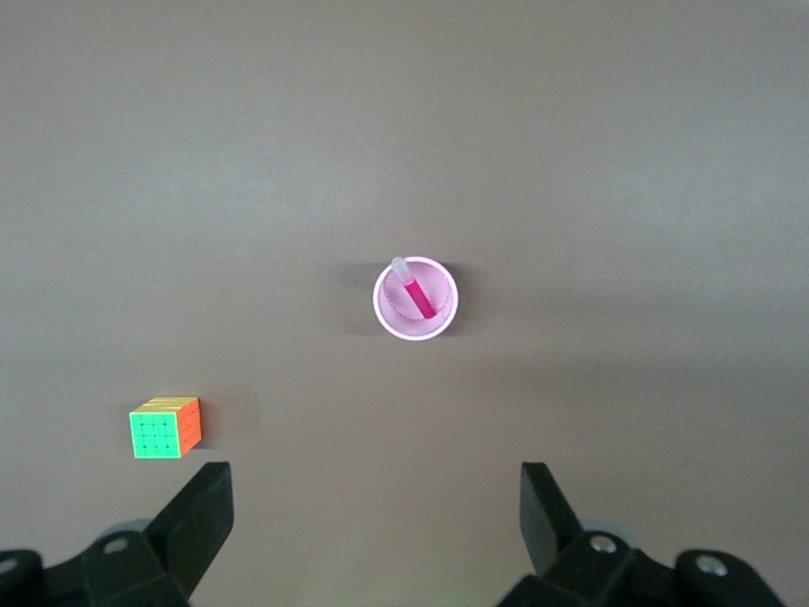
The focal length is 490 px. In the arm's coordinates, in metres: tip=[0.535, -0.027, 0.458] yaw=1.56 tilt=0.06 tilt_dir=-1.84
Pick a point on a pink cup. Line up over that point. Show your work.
Pink cup: at (411, 321)
Where the gripper would land: (419, 342)
Gap right in the picture ≈ -0.013 m
Gap up in the picture ≈ 0.015 m
Picture right, in the arm's axes = (cos(yaw), sin(yaw)) = (cos(1.56), sin(1.56)) = (0.011, 1.000)
Picture up, in the arm's axes = (-sin(yaw), cos(yaw)) = (-1.000, 0.011)
Move = gap right · picture right + gap up · picture up = -0.013 · (0.011, 1.000) + 0.015 · (-1.000, 0.011) = (-0.015, -0.013) m
Goal = tip + move = (0.535, -0.027) + (-0.015, -0.013) = (0.520, -0.040) m
Length of the move = √((-0.015)² + (-0.013)²) = 0.01985 m
Lined up before the move (within 0.02 m)? 0.01985 < 0.02, so yes
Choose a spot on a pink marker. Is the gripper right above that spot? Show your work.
Pink marker: at (400, 268)
Where the gripper would land: (419, 342)
Gap right in the picture ≈ -0.019 m
Gap up in the picture ≈ 0.079 m
Picture right, in the arm's axes = (cos(yaw), sin(yaw)) = (cos(1.56), sin(1.56)) = (0.011, 1.000)
Picture up, in the arm's axes = (-sin(yaw), cos(yaw)) = (-1.000, 0.011)
Move = gap right · picture right + gap up · picture up = -0.019 · (0.011, 1.000) + 0.079 · (-1.000, 0.011) = (-0.079, -0.018) m
Goal = tip + move = (0.535, -0.027) + (-0.079, -0.018) = (0.456, -0.045) m
Length of the move = √((-0.079)² + (-0.018)²) = 0.081 m
Lined up (within 0.02 m)? 0.081 ≥ 0.02, so no
